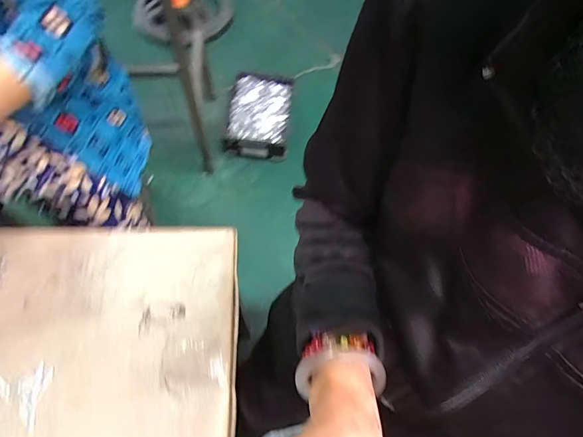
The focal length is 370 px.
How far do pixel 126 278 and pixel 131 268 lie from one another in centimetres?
1.3

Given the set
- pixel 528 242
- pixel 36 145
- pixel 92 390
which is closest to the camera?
pixel 528 242

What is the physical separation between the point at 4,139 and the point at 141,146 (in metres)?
0.230

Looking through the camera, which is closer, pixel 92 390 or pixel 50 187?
pixel 92 390

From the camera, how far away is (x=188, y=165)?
1450mm

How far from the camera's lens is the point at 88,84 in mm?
569

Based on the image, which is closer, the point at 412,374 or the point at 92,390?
the point at 412,374

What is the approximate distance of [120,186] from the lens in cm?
69.9

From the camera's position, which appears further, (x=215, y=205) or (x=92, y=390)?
(x=215, y=205)

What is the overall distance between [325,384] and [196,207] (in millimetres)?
1158

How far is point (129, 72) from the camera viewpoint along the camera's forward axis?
1128mm

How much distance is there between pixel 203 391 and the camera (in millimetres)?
398

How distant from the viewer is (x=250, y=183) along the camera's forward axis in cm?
138.8

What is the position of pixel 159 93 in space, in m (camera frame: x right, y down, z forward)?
(-0.479, -0.452, 1.345)

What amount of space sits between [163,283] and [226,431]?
0.179 metres

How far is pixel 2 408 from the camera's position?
0.379m

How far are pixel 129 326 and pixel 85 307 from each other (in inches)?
2.23

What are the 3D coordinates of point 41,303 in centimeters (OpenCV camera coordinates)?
(-28.6, 9.8, 42.4)

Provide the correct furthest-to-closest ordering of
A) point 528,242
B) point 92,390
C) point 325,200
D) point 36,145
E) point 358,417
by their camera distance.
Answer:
point 36,145
point 92,390
point 325,200
point 358,417
point 528,242

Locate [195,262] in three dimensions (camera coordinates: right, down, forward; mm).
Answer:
(-119, 55, 460)

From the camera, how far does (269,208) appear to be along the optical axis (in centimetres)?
147.3

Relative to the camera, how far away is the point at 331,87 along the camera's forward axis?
62.06 inches

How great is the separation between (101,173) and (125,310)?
13.12 inches
